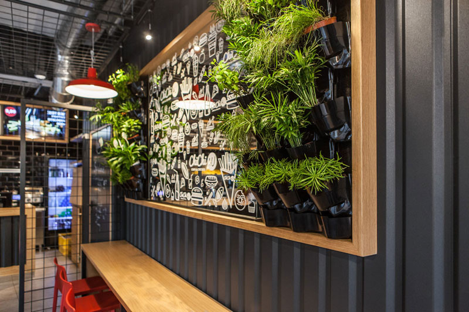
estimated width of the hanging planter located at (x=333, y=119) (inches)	6.4
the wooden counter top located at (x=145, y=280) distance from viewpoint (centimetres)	248.6
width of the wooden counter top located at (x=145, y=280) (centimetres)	36.3
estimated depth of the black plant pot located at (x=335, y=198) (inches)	54.5
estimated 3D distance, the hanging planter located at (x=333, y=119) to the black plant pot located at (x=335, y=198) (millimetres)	284
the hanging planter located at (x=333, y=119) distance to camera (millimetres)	1380
